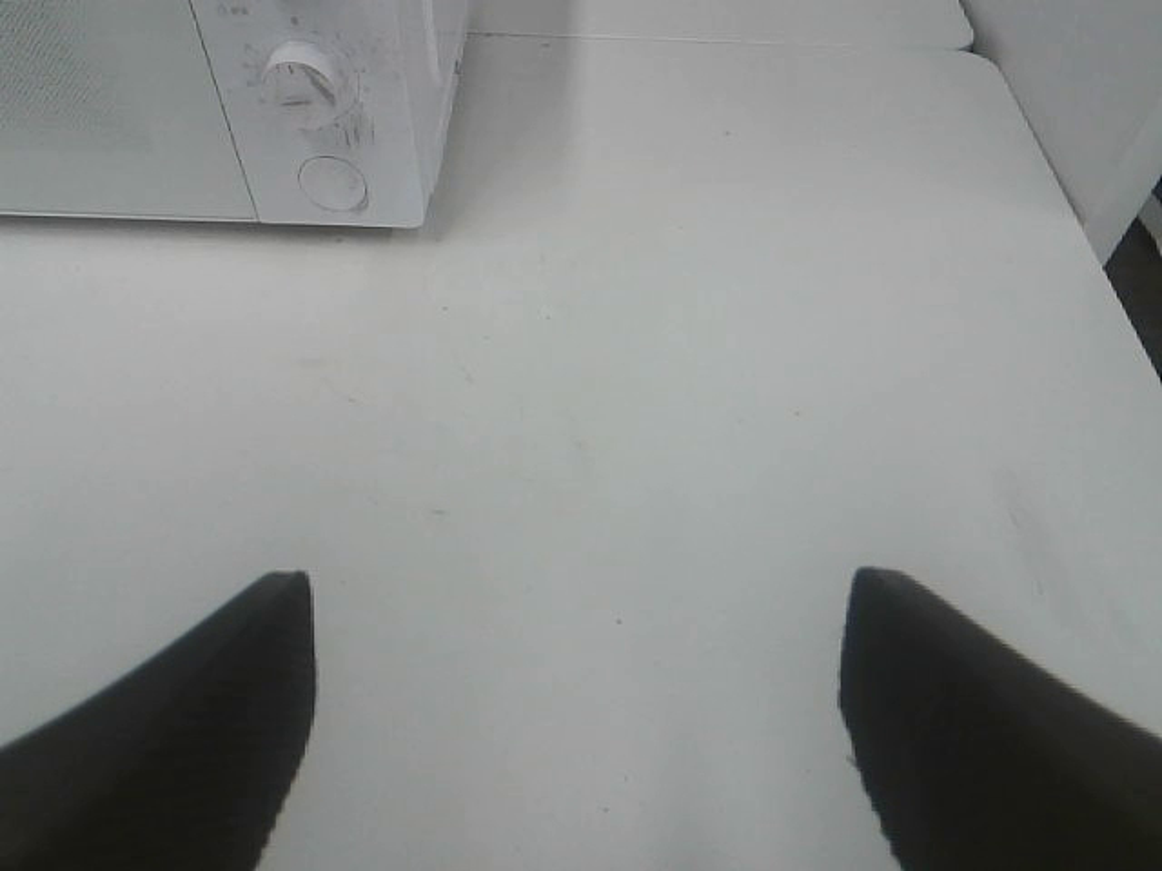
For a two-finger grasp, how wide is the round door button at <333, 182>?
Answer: The round door button at <333, 182>: about 0.035 m.
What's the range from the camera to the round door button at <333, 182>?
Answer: Roughly 0.491 m.
